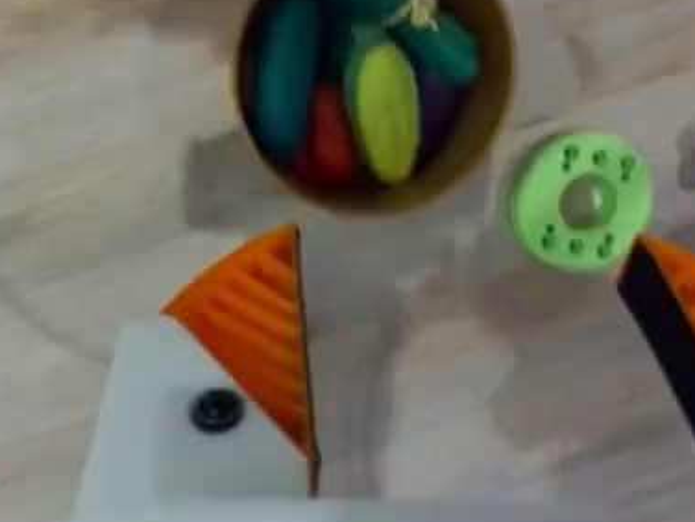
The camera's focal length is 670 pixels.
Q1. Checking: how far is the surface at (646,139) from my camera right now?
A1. 46.4 centimeters.

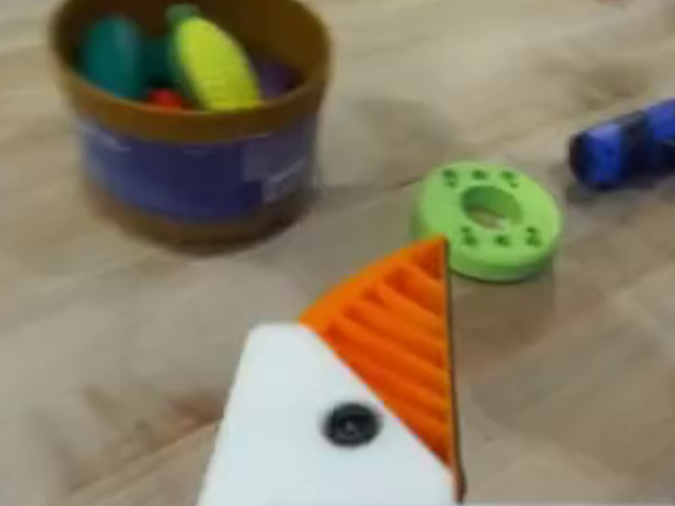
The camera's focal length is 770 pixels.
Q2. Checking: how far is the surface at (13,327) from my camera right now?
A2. 38.8 centimeters.

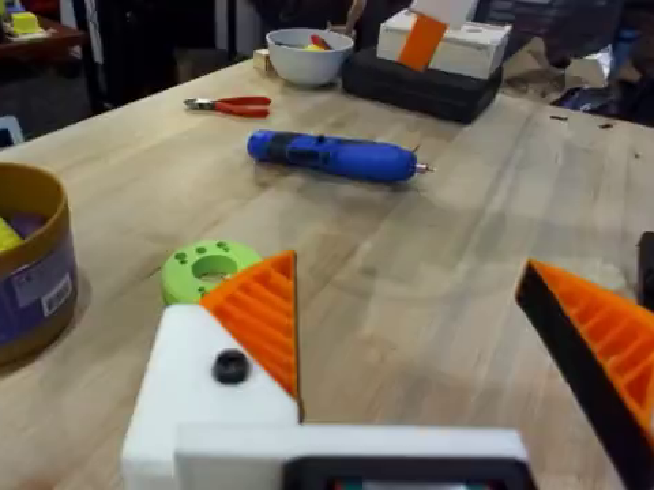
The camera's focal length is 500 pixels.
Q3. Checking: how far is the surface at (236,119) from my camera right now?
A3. 73.4 centimeters.

